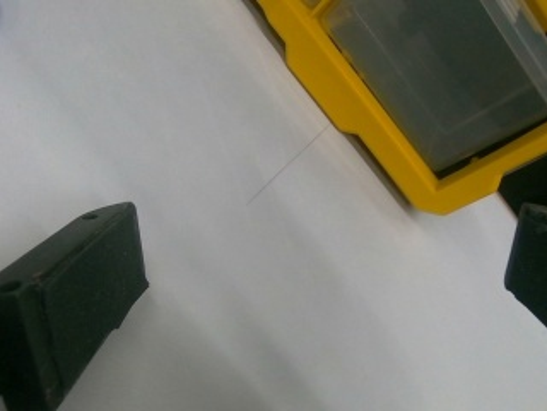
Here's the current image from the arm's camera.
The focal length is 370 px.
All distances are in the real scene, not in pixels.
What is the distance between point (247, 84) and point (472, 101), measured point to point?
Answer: ~116mm
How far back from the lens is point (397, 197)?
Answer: ~230mm
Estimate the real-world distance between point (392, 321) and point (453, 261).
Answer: ~96mm
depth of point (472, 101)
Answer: ~186mm
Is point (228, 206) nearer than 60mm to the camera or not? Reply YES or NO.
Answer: NO
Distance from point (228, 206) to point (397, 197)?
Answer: ~130mm
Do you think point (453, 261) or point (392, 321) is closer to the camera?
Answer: Point (392, 321)
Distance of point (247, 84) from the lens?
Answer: ~182mm
